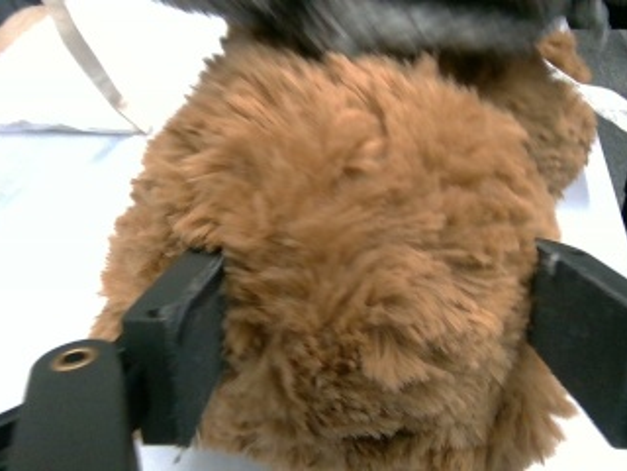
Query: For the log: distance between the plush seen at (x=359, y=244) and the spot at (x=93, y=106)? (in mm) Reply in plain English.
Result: distance from the plush seen at (x=359, y=244) to the spot at (x=93, y=106) is roughly 322 mm
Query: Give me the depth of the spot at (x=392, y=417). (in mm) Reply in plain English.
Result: In this image, the depth of the spot at (x=392, y=417) is roughly 83 mm.
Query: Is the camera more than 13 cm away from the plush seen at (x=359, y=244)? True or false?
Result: false
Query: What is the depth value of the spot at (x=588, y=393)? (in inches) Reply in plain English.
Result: From where the picture was taken, the spot at (x=588, y=393) is about 3 in away.
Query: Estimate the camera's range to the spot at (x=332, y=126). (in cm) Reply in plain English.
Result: In this image, the depth of the spot at (x=332, y=126) is roughly 9 cm.
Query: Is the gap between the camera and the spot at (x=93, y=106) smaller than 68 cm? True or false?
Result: true
